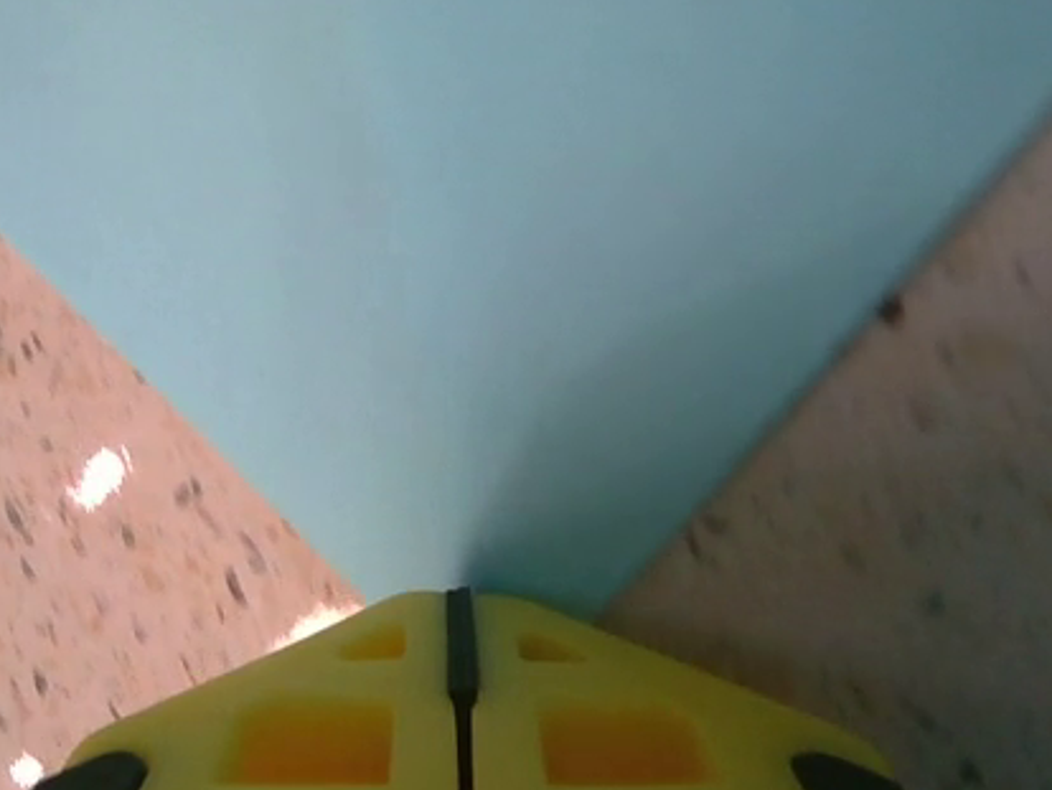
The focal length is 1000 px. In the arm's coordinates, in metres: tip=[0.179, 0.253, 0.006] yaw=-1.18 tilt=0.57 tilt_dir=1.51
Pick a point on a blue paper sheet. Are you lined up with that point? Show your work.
Blue paper sheet: at (478, 59)
Going straight down, the gripper lands at: (475, 638)
Offset right in the image ≈ 0.001 m
Offset up in the image ≈ 0.055 m
Image right, in the arm's axes = (cos(yaw), sin(yaw)) = (cos(-1.18), sin(-1.18)) = (0.381, -0.925)
Image up, in the arm's axes = (-sin(yaw), cos(yaw)) = (0.925, 0.381)
Move = offset right × image right + offset up × image up = 0.001 × (0.381, -0.925) + 0.055 × (0.925, 0.381) = (0.051, 0.020) m
New position = tip + move = (0.179, 0.253) + (0.051, 0.020) = (0.230, 0.273) m
Distance to move = √(0.051² + 0.020²) = 0.055 m
Lined up (within 0.02 m)? 0.055 ≥ 0.02, so no
